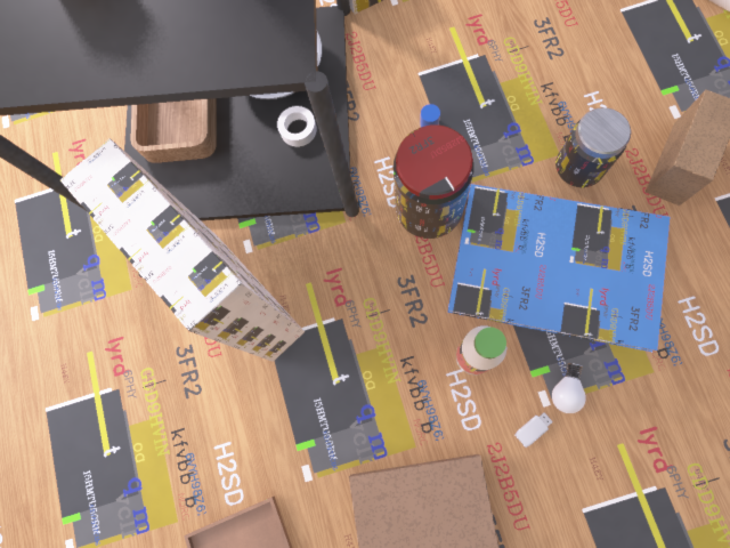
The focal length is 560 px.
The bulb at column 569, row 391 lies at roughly 24.9 inches from the camera.
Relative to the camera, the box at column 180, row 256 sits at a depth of 17.7 inches.
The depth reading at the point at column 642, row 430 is 25.6 inches.
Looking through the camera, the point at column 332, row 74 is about 30.7 inches away.
